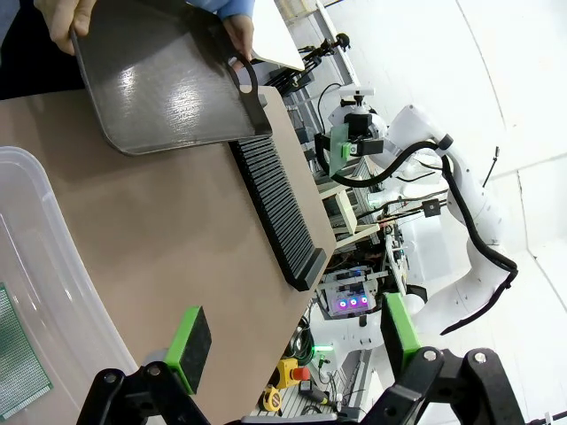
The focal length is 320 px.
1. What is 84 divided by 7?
84 divided by 7 is 12.
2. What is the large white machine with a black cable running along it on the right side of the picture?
A robot arm
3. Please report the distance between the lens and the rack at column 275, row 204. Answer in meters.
0.765 metres
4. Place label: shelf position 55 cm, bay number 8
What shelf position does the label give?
The label gives a shelf position of 55 cm.
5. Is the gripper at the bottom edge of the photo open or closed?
Open
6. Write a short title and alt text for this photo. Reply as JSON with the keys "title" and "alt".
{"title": "Robot Workbench Seen from a Gripper", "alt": "A person holds a dark tray over a brown work surface with a black slotted rack and a clear plastic container, while a white robot arm stands nearby."}
